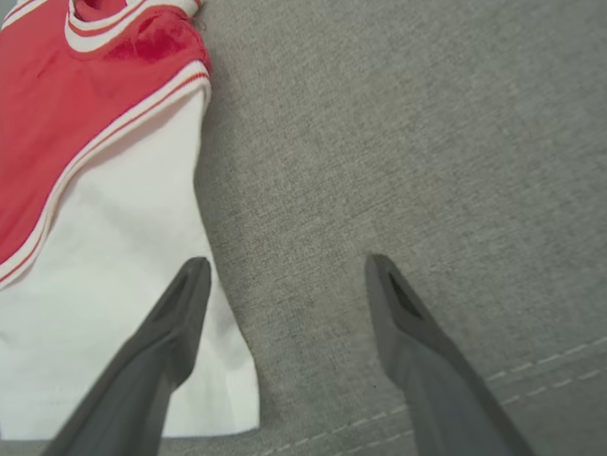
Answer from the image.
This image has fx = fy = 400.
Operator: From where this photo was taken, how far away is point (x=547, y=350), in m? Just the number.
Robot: 0.097
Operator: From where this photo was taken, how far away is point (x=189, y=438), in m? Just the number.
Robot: 0.122
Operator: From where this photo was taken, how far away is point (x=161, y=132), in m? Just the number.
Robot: 0.146
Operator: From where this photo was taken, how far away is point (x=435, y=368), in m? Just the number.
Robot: 0.073
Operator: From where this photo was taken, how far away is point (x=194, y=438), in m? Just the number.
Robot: 0.121
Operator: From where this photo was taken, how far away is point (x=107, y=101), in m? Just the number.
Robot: 0.168
